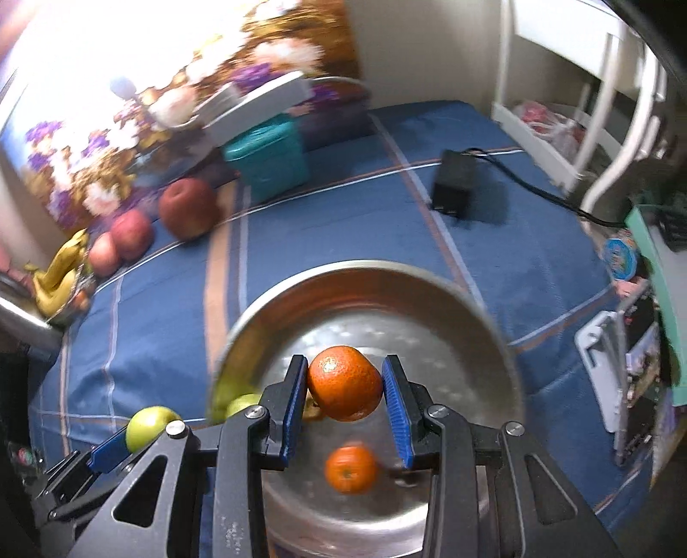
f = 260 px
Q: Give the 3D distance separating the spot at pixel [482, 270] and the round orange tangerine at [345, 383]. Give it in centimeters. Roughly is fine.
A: ~18 centimeters.
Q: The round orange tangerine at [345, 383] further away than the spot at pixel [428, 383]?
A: No.
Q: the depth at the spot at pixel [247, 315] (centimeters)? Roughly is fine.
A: ~20 centimeters.
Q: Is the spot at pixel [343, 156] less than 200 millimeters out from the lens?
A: No.
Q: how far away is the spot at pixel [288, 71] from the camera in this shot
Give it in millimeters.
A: ~226 millimeters.
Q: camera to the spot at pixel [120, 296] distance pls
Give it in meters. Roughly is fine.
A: ~0.29 meters.
